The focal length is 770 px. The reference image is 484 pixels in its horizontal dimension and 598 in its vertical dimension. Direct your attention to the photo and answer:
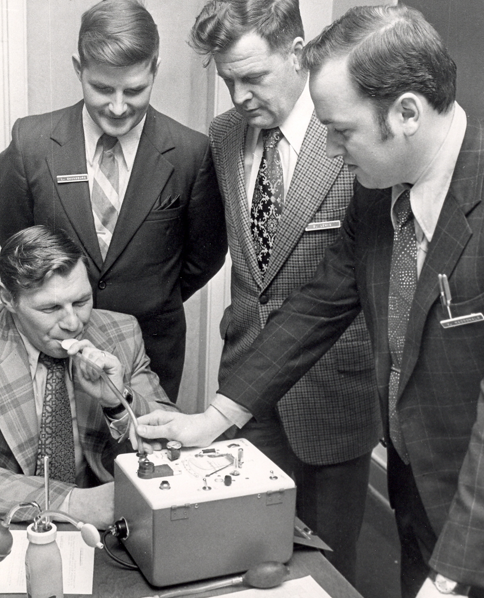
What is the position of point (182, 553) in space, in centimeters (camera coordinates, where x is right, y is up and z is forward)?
(-11, -49, 147)

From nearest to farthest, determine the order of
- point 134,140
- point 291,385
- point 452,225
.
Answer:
1. point 452,225
2. point 291,385
3. point 134,140

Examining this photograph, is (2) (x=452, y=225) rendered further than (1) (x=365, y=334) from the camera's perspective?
No

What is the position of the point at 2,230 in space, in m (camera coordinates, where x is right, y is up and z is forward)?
(-0.65, 0.19, 2.11)

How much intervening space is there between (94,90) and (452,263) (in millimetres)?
1130

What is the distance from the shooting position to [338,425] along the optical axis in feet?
7.39

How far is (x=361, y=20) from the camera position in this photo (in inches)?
55.7

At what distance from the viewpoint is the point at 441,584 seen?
1247 mm

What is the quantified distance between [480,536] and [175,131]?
56.3 inches

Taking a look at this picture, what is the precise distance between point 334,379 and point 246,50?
0.94 meters

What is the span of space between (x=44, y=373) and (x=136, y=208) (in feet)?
1.72

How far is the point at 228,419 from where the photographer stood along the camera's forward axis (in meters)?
1.81

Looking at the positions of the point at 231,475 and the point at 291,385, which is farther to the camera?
the point at 291,385

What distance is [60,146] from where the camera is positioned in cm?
213

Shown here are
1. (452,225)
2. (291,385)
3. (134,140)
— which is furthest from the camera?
(134,140)

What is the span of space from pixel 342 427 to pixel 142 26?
125 cm

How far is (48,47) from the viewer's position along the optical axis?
2.05 meters

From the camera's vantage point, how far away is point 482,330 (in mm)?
1413

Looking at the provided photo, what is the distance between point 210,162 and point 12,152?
22.0 inches

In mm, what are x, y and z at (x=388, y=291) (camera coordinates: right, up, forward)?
(302, 16, 1594)

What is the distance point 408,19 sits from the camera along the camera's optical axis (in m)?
1.40

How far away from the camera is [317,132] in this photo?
2056mm

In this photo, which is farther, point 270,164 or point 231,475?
point 270,164
